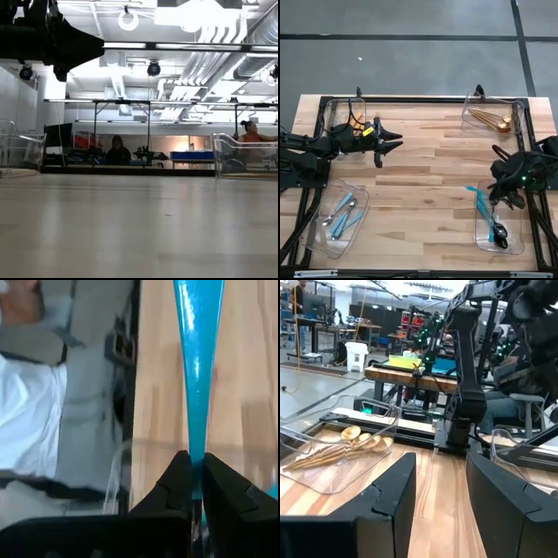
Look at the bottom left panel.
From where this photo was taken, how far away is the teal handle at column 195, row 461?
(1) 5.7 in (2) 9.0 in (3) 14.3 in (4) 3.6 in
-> (4)
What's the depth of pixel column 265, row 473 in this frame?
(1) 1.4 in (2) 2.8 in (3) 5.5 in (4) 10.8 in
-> (4)
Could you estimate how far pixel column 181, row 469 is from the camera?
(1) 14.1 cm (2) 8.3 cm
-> (2)
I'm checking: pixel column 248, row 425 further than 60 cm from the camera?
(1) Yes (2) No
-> (2)
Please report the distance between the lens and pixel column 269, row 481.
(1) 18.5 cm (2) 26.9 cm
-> (2)
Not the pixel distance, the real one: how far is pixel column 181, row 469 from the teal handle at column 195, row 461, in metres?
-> 0.010 m
